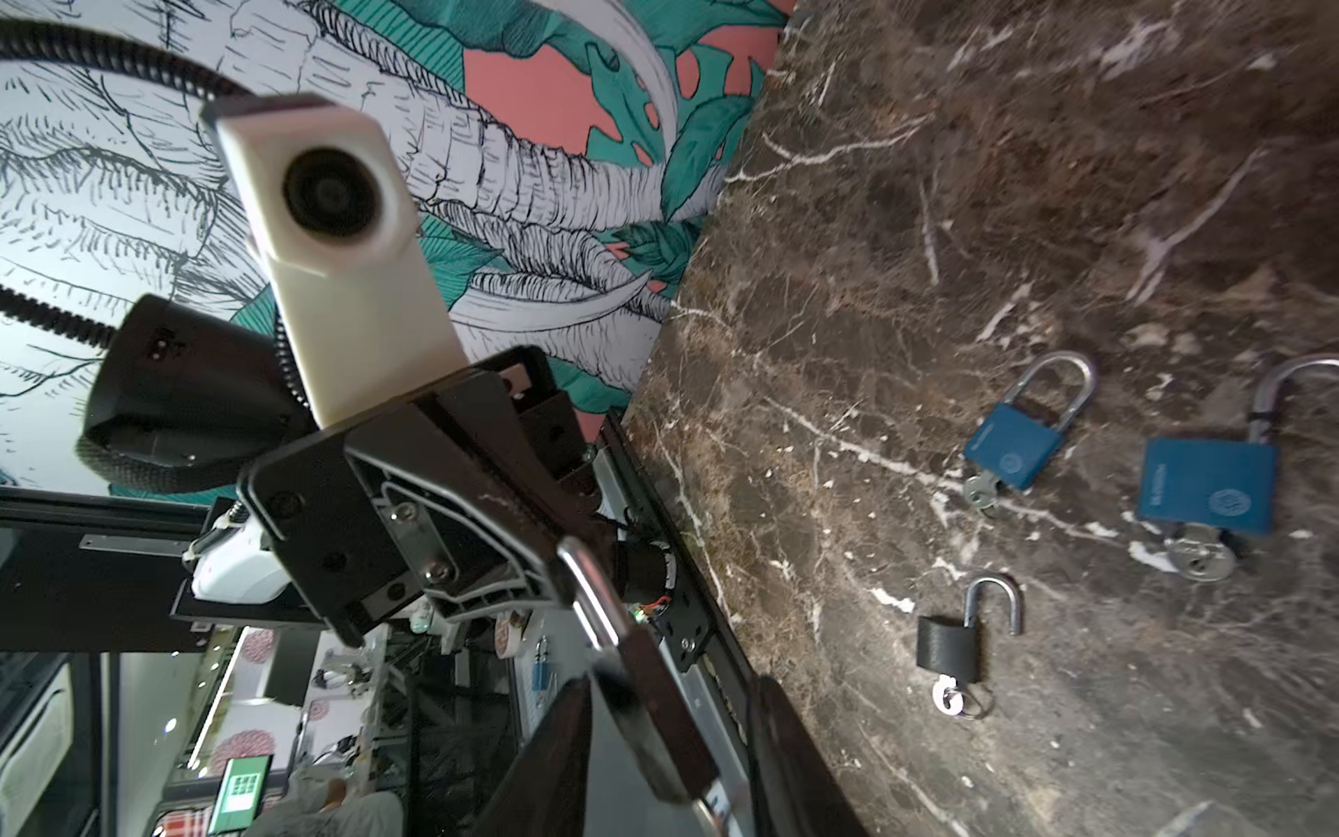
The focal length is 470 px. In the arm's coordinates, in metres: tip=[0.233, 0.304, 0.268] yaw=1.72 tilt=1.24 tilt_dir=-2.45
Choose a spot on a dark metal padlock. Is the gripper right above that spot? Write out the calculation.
Dark metal padlock: pixel (653, 703)
Going straight down, the gripper lands at: (659, 702)
Error right in the picture ≈ 0.005 m
Error up in the picture ≈ -0.001 m
Picture right, in the arm's axes = (cos(yaw), sin(yaw)) = (cos(1.72), sin(1.72)) = (-0.149, 0.989)
Picture up, in the arm's axes = (-sin(yaw), cos(yaw)) = (-0.989, -0.149)
Move = error right * picture right + error up * picture up = 0.005 * (-0.149, 0.989) + (-0.001) * (-0.989, -0.149) = (0.000, 0.005) m
Target = tip + move = (0.233, 0.304) + (0.000, 0.005) = (0.233, 0.309) m
Length of the move = sqrt(0.000^2 + 0.005^2) = 0.005 m
Lined up (within 0.02 m)? 0.005 < 0.02, so yes
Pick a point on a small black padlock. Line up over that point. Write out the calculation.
Small black padlock: pixel (949, 646)
Going straight down, the gripper lands at: (659, 702)
Error right in the picture ≈ -0.063 m, ignoring height (the point only appears right of the landing spot because of the viewpoint)
Error up in the picture ≈ 0.024 m
Picture right, in the arm's axes = (cos(yaw), sin(yaw)) = (cos(1.72), sin(1.72)) = (-0.149, 0.989)
Picture up, in the arm's axes = (-sin(yaw), cos(yaw)) = (-0.989, -0.149)
Move = error right * picture right + error up * picture up = -0.063 * (-0.149, 0.989) + 0.024 * (-0.989, -0.149) = (-0.014, -0.066) m
Target = tip + move = (0.233, 0.304) + (-0.014, -0.066) = (0.219, 0.238) m
Length of the move = sqrt((-0.014)^2 + (-0.066)^2) = 0.067 m
Lined up before the move (within 0.02 m)? 0.067 >= 0.02, so no
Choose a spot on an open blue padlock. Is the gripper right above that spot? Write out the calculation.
Open blue padlock: pixel (1207, 485)
Going straight down, the gripper lands at: (659, 702)
Error right in the picture ≈ 0.063 m
Error up in the picture ≈ 0.072 m
Picture right, in the arm's axes = (cos(yaw), sin(yaw)) = (cos(1.72), sin(1.72)) = (-0.149, 0.989)
Picture up, in the arm's axes = (-sin(yaw), cos(yaw)) = (-0.989, -0.149)
Move = error right * picture right + error up * picture up = 0.063 * (-0.149, 0.989) + 0.072 * (-0.989, -0.149) = (-0.081, 0.052) m
Target = tip + move = (0.233, 0.304) + (-0.081, 0.052) = (0.152, 0.356) m
Length of the move = sqrt((-0.081)^2 + 0.052^2) = 0.096 m
Lined up (within 0.02 m)? 0.096 >= 0.02, so no
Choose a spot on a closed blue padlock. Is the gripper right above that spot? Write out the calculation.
Closed blue padlock: pixel (1015, 441)
Going straight down, the gripper lands at: (659, 702)
Error right in the picture ≈ 0.004 m
Error up in the picture ≈ 0.117 m
Picture right, in the arm's axes = (cos(yaw), sin(yaw)) = (cos(1.72), sin(1.72)) = (-0.149, 0.989)
Picture up, in the arm's axes = (-sin(yaw), cos(yaw)) = (-0.989, -0.149)
Move = error right * picture right + error up * picture up = 0.004 * (-0.149, 0.989) + 0.117 * (-0.989, -0.149) = (-0.116, -0.013) m
Target = tip + move = (0.233, 0.304) + (-0.116, -0.013) = (0.117, 0.291) m
Length of the move = sqrt((-0.116)^2 + (-0.013)^2) = 0.117 m
Lined up (within 0.02 m)? 0.117 >= 0.02, so no
